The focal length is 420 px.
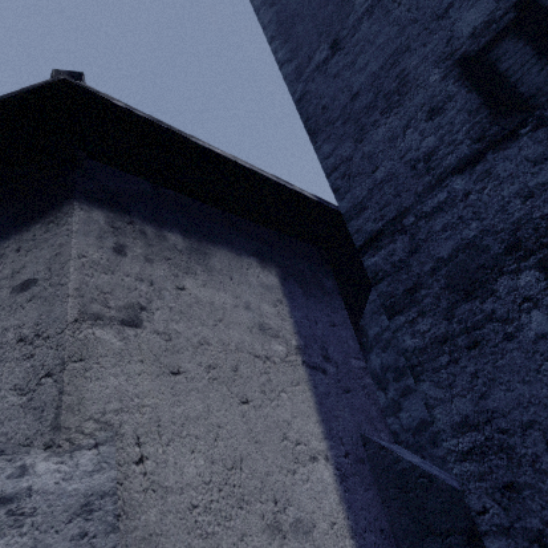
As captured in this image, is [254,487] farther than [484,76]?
No

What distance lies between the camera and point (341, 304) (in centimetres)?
475

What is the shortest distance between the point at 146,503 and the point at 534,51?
12.6 ft

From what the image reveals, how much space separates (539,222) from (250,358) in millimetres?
2175

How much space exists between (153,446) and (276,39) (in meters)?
5.40

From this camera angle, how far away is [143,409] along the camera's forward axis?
2492 mm

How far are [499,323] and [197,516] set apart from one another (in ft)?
7.27

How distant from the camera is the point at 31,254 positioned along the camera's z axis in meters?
2.82

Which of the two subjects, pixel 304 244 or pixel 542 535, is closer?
pixel 542 535

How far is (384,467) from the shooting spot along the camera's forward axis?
3504 mm

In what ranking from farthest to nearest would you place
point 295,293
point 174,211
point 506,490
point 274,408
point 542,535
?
point 295,293 > point 174,211 > point 274,408 > point 506,490 > point 542,535

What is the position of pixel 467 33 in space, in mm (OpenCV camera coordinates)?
(1542, -1928, 3571)

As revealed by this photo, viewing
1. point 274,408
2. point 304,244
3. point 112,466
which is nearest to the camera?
point 112,466

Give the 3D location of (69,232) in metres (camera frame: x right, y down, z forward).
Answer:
(-1.43, -0.28, 2.87)

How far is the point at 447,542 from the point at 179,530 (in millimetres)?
2021

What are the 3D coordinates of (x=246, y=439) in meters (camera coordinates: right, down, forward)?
(-0.20, 1.13, 2.87)

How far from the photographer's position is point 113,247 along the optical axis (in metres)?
3.03

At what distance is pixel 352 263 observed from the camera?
17.6 feet

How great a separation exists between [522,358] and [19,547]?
2.78 m

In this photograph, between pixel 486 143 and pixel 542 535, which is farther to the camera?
pixel 486 143

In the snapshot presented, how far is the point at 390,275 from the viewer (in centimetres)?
355

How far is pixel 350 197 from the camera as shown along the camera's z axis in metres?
4.08

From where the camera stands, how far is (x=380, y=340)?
21.1ft
